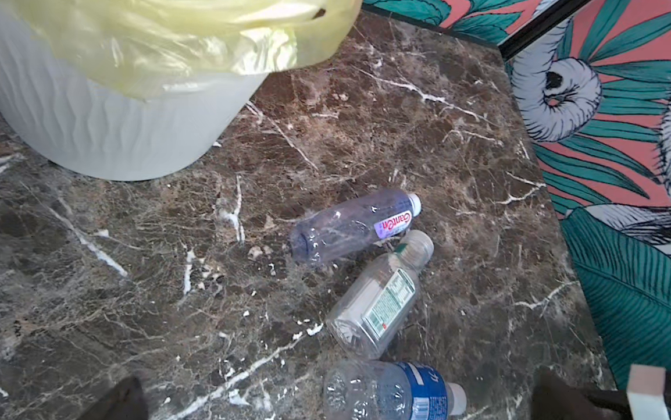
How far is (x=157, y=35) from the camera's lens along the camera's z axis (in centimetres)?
16.1

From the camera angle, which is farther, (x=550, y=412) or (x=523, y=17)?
(x=523, y=17)

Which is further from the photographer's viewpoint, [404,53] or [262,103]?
[404,53]

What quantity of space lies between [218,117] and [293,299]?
209 mm

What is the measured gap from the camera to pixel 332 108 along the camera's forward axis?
546mm

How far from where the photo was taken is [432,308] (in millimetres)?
535

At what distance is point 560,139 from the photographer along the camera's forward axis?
82.0cm

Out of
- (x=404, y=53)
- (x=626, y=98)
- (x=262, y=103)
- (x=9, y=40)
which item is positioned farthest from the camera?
(x=626, y=98)

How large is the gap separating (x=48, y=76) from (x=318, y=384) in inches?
13.80

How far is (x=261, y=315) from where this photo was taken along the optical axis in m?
0.42

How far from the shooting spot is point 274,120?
0.49 m

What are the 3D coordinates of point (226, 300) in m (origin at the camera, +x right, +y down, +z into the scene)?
(-0.109, 0.083, 0.402)

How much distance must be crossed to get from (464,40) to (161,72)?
747 millimetres

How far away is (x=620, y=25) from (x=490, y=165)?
1.190 ft

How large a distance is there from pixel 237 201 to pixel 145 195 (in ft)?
0.30

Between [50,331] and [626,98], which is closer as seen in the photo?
[50,331]

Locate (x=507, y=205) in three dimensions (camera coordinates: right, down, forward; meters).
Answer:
(0.302, -0.010, 0.689)

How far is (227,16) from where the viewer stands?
16.6 centimetres

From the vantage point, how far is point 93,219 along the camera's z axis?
0.36m

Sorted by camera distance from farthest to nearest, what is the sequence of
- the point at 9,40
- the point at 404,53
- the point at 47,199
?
the point at 404,53, the point at 47,199, the point at 9,40

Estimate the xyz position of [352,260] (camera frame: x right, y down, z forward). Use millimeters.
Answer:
(20, 56, 492)

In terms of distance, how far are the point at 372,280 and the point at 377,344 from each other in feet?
0.20

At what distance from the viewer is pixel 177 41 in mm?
167
